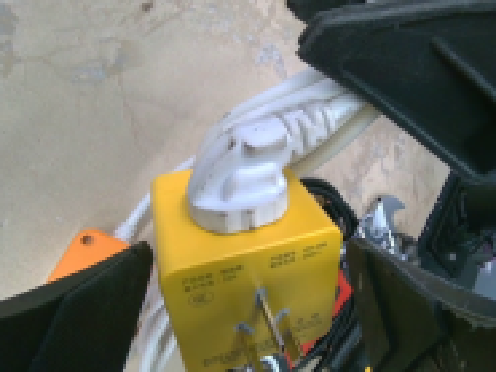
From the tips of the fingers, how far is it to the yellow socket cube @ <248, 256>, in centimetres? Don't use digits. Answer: five centimetres
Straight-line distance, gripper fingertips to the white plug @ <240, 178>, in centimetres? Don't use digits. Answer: five centimetres
